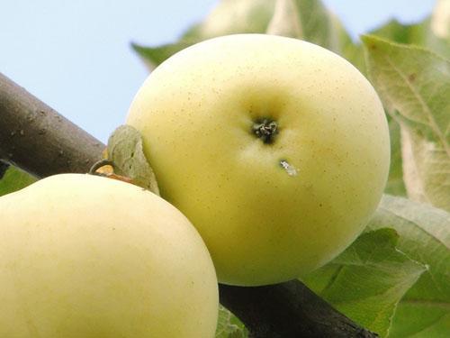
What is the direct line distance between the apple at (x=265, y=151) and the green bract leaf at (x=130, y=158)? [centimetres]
Around 3.8 cm.
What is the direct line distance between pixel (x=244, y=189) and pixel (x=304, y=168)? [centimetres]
Around 1.7 cm.
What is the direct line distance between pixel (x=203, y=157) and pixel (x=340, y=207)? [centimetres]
Around 4.0 cm.
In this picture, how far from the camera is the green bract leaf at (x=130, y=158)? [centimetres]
Around 41.9 cm.
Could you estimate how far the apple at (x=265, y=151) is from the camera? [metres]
Around 0.409 m.
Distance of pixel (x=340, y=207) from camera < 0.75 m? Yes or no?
Yes.
